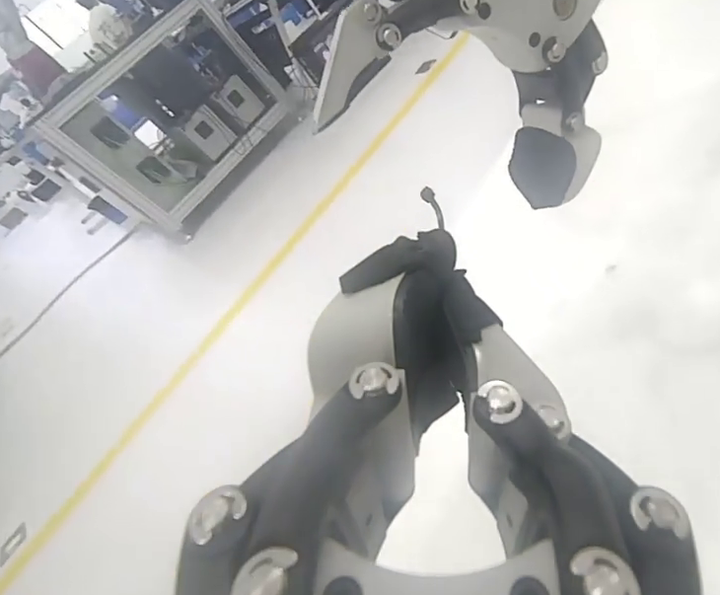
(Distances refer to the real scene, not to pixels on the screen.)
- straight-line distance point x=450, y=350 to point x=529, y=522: 4.9 centimetres.
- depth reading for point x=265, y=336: 190.8 centimetres.
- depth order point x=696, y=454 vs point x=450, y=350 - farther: Point x=696, y=454.
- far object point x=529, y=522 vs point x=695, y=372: Point x=695, y=372.
